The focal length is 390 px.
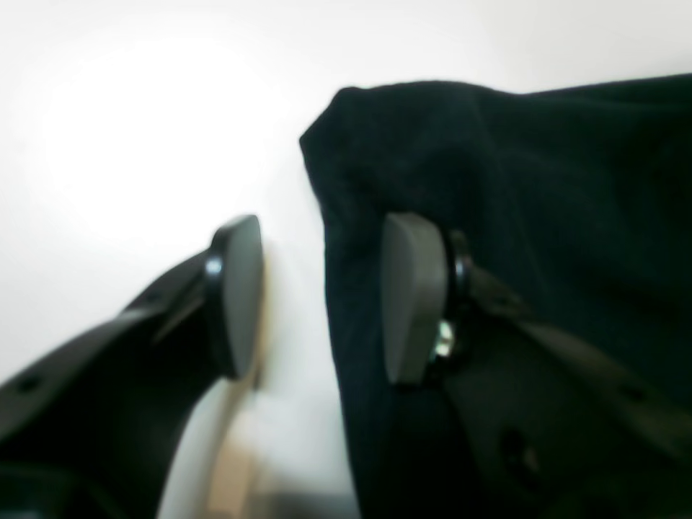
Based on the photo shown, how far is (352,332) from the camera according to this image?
0.110 m

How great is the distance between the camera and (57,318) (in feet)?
0.334

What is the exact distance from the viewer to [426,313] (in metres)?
0.083

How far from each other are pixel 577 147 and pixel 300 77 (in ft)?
0.301

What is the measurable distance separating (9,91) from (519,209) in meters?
0.151

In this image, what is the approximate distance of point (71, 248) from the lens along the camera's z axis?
10.4 cm

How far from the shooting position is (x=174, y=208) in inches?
4.36

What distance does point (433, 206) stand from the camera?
0.383 feet

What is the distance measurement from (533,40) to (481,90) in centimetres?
3.3

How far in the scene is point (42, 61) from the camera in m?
0.106

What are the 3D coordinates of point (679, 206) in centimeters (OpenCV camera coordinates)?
(10.7, -1.7, 13.1)

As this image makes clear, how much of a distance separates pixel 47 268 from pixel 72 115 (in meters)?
0.044

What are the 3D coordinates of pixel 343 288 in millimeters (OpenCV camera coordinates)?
(-1, 8, 111)

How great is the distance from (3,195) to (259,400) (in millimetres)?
90

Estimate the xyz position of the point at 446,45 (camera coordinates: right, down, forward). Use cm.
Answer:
(3.4, -7.2, 13.4)

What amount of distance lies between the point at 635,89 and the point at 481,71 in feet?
0.179

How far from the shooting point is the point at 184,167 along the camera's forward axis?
0.112 meters

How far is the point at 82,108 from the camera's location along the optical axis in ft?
0.353
